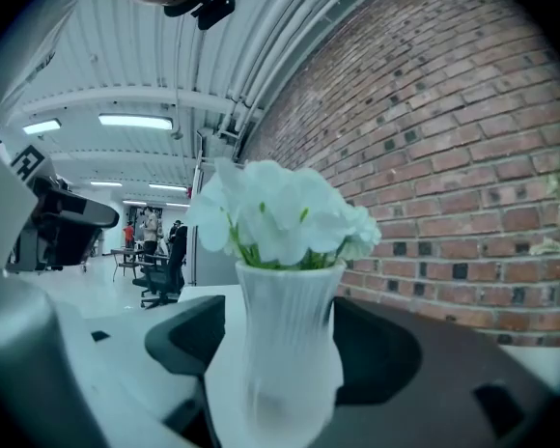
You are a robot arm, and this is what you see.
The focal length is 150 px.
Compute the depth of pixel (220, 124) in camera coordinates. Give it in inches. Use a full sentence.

In camera coordinates, pixel (220, 124) has a depth of 78.8 inches.

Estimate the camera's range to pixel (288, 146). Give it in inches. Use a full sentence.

Seen from the camera, pixel (288, 146) lies at a depth of 39.6 inches.

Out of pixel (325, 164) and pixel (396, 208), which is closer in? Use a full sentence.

Comparing pixel (325, 164) and pixel (396, 208), the smaller distance from the camera belongs to pixel (396, 208).

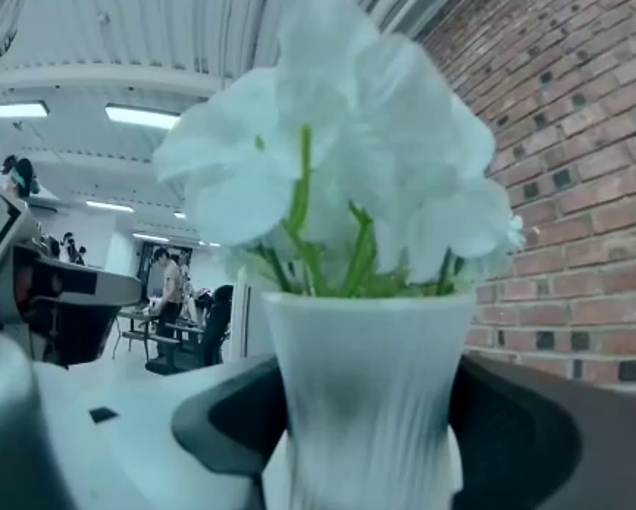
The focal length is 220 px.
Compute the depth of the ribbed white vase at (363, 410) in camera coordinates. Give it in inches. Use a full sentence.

In camera coordinates, the ribbed white vase at (363, 410) has a depth of 2.3 inches.

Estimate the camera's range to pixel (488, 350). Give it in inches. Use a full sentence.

Seen from the camera, pixel (488, 350) lies at a depth of 17.0 inches.

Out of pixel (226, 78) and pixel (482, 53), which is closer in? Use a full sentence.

Comparing pixel (226, 78) and pixel (482, 53), the smaller distance from the camera belongs to pixel (482, 53).

